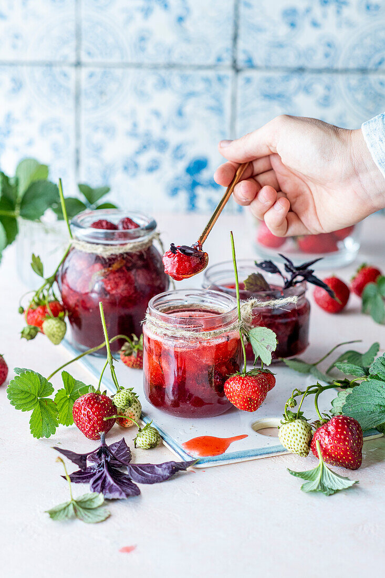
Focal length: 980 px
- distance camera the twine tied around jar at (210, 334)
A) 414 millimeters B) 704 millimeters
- B)
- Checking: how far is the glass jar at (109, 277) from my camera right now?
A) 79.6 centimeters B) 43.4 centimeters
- A)
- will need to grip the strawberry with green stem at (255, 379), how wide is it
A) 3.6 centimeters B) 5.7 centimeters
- A)
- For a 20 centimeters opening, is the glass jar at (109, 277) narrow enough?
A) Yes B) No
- A)
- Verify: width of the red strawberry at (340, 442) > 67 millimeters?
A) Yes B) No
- B)
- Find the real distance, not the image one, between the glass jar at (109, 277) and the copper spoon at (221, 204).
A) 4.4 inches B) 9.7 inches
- A)
